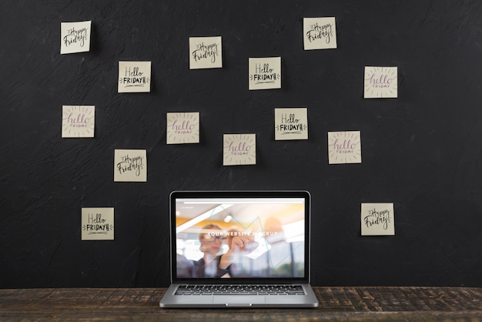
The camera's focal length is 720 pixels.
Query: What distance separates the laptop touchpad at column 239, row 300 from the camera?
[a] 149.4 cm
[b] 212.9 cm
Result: [a]
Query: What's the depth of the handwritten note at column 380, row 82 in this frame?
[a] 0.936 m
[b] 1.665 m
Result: [b]
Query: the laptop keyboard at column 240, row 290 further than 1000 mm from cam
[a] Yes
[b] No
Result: [a]
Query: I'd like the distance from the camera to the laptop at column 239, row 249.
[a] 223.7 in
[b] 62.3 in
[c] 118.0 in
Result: [b]
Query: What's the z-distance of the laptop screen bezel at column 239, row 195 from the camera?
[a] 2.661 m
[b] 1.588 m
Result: [b]
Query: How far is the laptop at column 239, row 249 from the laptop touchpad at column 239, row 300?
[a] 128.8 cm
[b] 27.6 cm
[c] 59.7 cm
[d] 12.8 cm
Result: [d]
